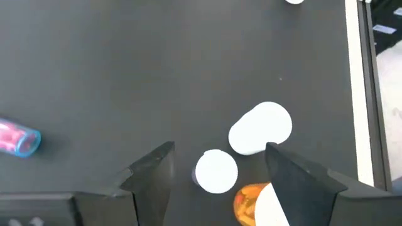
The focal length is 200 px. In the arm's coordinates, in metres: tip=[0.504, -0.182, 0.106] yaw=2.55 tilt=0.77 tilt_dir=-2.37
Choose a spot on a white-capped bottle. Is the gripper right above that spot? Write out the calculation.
White-capped bottle: at (216, 170)
Where the gripper would land: (210, 158)
Offset right in the picture ≈ 0.003 m
Offset up in the picture ≈ -0.009 m
Picture right, in the arm's axes = (cos(yaw), sin(yaw)) = (cos(2.55), sin(2.55)) = (-0.830, 0.558)
Picture up, in the arm's axes = (-sin(yaw), cos(yaw)) = (-0.558, -0.830)
Move = offset right * picture right + offset up * picture up = 0.003 * (-0.830, 0.558) + (-0.009) * (-0.558, -0.830) = (0.003, 0.009) m
New position = tip + move = (0.504, -0.182) + (0.003, 0.009) = (0.507, -0.173) m
Length of the move = sqrt(0.003^2 + 0.009^2) = 0.009 m
Lined up (within 0.02 m)? 0.009 < 0.02, so yes
